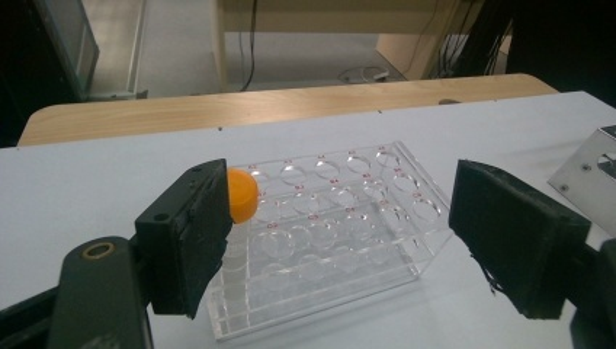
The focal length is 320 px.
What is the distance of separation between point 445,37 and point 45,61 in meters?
1.753

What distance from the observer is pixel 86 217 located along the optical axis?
0.244 meters

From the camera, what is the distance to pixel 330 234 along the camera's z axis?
0.173 meters

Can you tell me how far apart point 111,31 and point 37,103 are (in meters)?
1.174

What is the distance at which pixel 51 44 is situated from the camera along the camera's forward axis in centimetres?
104.6

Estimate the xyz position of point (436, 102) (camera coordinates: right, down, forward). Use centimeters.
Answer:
(19.8, -11.1, 48.2)

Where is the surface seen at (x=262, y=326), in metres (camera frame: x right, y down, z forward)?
(-0.029, 0.098, 0.202)

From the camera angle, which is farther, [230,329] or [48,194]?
[48,194]

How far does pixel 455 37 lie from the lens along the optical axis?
5.449 ft

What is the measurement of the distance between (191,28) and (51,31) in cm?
126.5

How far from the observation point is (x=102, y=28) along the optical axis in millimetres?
2017

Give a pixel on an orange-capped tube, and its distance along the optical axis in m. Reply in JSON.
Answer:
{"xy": [243, 195], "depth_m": 0.122}

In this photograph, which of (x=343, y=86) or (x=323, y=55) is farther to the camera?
(x=323, y=55)

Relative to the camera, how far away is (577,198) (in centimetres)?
31.7

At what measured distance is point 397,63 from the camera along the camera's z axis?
6.906 feet

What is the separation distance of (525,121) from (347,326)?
15.48 inches

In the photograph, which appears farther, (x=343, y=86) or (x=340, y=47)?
(x=340, y=47)

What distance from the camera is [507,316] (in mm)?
227

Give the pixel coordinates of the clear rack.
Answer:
(327, 224)
